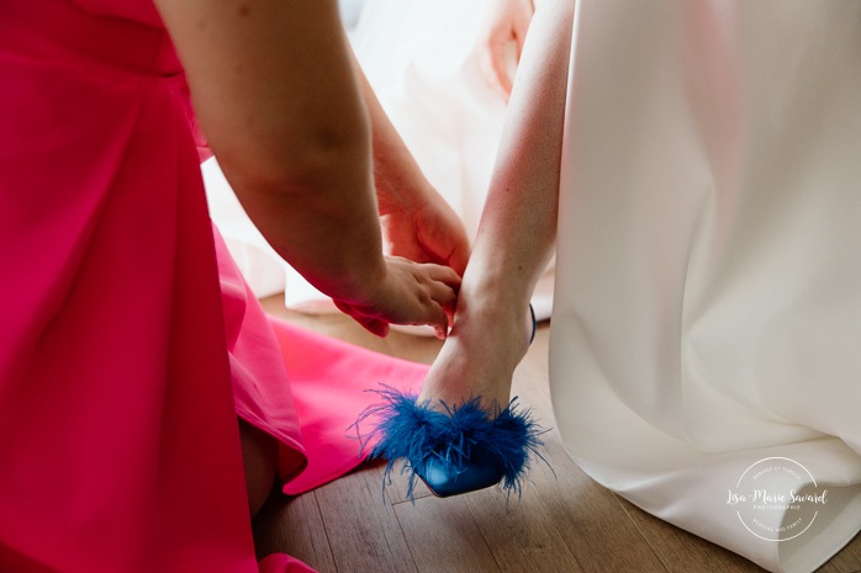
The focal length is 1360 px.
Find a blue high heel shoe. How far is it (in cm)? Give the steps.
Position in the image: (453, 441)
Opposite edges: (357, 426), (537, 449)
Span in the image = sqrt((537 - 357)^2 + (449 - 426)^2) = 181 px
True span: about 17.0 cm
Depth = focal length * true span / span in the image = 1360 * 17.0 / 181 = 127.7 cm
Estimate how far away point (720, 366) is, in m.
1.300
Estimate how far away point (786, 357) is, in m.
1.281
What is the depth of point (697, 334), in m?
1.301
